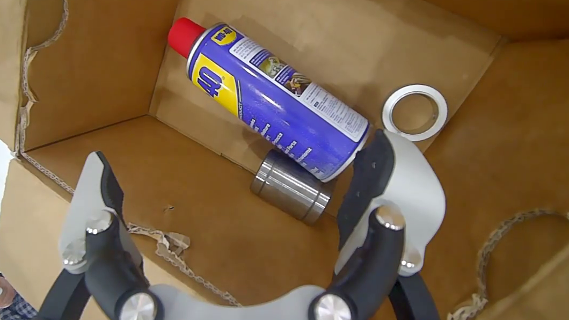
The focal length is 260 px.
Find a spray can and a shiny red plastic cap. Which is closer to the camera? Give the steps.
Spray can: pixel (309, 124), depth ≈ 20.0 cm
Shiny red plastic cap: pixel (184, 31), depth ≈ 22.8 cm
Compare the depths: 20.0 < 22.8
Closer to the camera: spray can
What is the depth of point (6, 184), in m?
0.195
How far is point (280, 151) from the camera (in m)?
0.254
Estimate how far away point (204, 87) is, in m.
0.227
